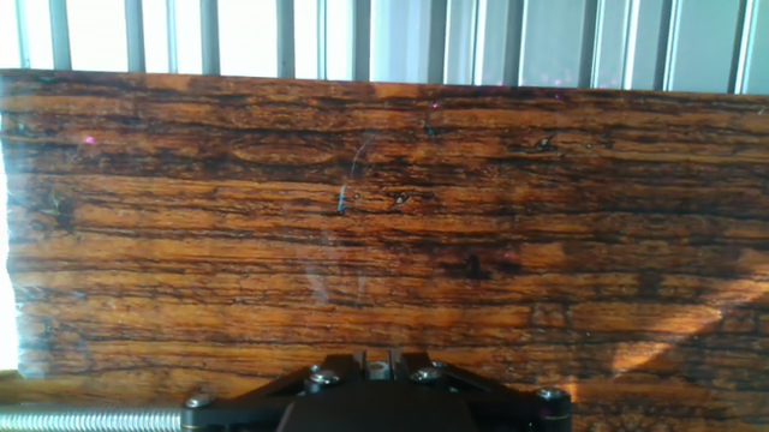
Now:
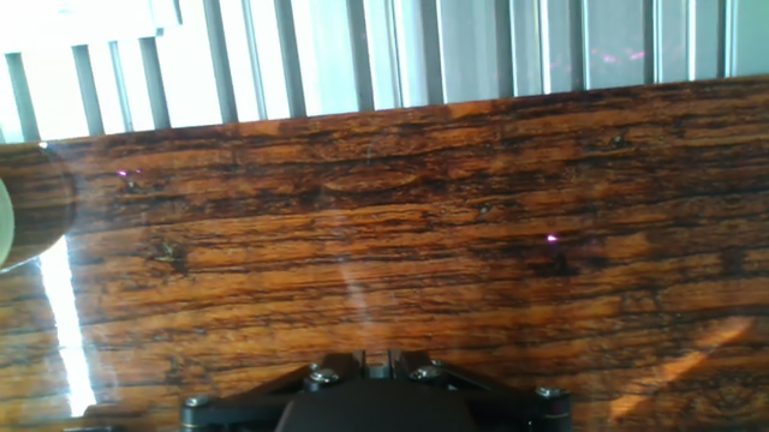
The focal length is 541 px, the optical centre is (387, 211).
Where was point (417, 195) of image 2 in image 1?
[331, 175]
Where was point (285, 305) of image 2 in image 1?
[175, 278]
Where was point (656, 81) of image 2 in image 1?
[591, 86]
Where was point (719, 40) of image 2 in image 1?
[658, 51]
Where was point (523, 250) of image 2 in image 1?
[435, 247]
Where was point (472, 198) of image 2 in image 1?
[389, 186]
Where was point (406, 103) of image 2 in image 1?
[330, 76]
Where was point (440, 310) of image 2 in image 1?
[343, 301]
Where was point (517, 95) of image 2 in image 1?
[446, 83]
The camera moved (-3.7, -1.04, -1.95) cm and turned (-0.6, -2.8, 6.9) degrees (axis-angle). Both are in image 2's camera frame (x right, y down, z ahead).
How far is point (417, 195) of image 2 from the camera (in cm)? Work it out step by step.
Match in image 1: (331, 175)
Lens distortion: small
Without the rotation = (331, 175) rotated by (0.6, 2.8, -6.9) degrees = (353, 175)
Disparity in x = 353 - 417 = -64 px
Pixels from centre = 353 - 387 = -34 px
Depth = (focal length * move right - pixels from centre * move ahead) / disparity = (541 * (-3.7) - (-34) * (-1.95)) / (-64) = (-2001.7 - 66.3) / (-64) = -2068 / (-64) = 32.3 cm
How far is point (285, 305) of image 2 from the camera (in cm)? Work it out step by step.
Match in image 1: (175, 278)
Lens distortion: small
Without the rotation = (175, 278) rotated by (0.6, 2.8, -6.9) degrees = (214, 294)
Disparity in x = 214 - 285 = -71 px
Pixels from centre = 214 - 387 = -173 px
Depth = (focal length * move right - pixels from centre * move ahead) / disparity = (541 * (-3.7) - (-173) * (-1.95)) / (-71) = (-2001.7 - 337.35) / (-71) = -2339.05 / (-71) = 32.9 cm
